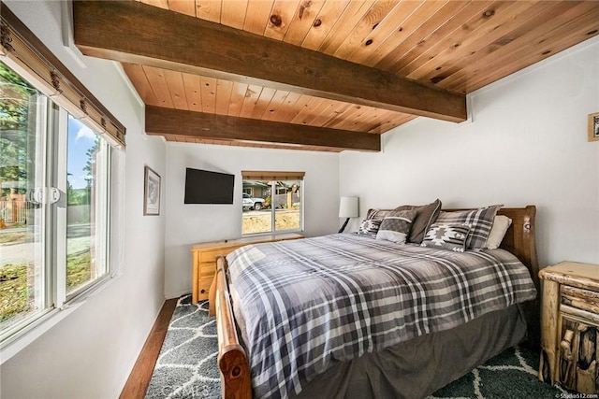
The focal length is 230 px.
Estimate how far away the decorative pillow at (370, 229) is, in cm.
292.2
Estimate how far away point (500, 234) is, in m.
1.971
